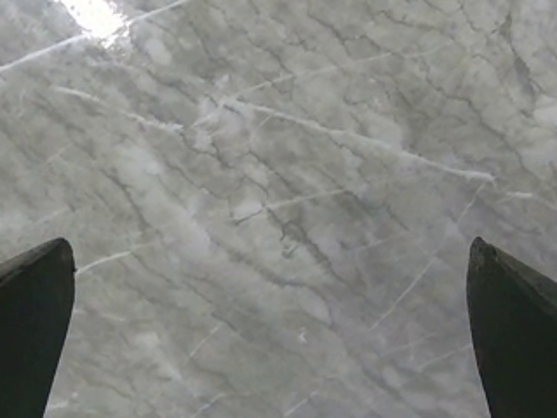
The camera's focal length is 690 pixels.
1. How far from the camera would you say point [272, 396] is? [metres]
0.259 m
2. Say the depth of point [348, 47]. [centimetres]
21.9 cm
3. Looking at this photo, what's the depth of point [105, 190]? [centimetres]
24.2 cm
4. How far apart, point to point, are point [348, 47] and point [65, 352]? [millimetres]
155 mm
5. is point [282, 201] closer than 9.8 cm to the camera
No
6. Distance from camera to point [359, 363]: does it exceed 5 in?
Yes
